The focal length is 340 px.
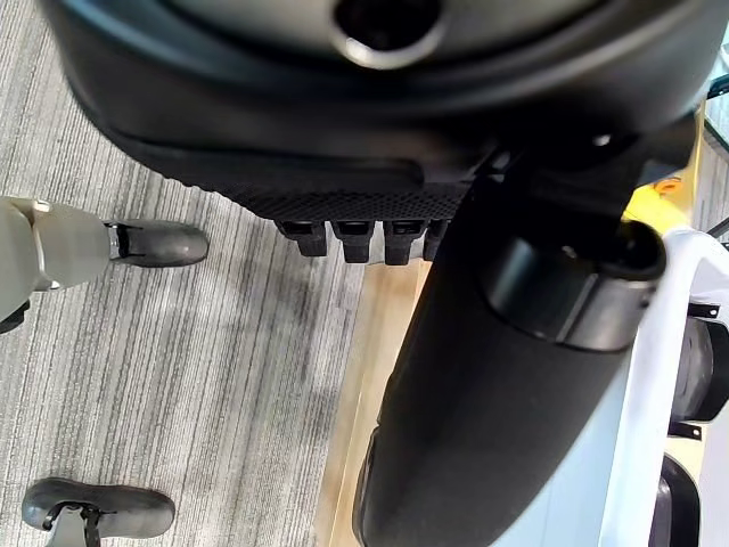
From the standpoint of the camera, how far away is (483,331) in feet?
0.23

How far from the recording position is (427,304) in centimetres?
8.3

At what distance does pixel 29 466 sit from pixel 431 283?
65.4 cm

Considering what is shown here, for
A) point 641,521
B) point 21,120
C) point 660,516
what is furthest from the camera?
point 21,120

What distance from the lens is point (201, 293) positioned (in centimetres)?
53.2

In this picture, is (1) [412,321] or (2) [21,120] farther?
(2) [21,120]

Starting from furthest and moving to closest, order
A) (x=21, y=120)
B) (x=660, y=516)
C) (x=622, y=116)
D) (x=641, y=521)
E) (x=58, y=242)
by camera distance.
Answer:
(x=21, y=120) > (x=660, y=516) > (x=58, y=242) > (x=641, y=521) > (x=622, y=116)

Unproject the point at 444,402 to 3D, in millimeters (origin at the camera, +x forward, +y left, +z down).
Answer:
(83, -15, 27)

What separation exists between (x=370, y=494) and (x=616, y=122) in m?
0.12

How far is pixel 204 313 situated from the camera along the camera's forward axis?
53.5 centimetres

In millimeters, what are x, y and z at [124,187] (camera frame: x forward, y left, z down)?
(486, 359, -142)

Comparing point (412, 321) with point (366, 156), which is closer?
point (366, 156)

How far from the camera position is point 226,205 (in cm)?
53.9

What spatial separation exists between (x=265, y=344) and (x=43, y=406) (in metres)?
0.29

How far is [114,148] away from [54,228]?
0.825ft

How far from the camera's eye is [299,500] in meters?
0.61

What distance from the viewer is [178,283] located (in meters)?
0.52

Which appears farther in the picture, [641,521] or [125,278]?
[125,278]

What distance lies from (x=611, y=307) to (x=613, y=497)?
28.3 centimetres

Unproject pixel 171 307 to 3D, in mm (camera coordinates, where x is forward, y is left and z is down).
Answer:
(517, 312, 26)

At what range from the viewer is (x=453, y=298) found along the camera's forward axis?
7.5cm

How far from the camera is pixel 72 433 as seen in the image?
18.79 inches

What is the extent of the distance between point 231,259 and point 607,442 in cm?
52.1
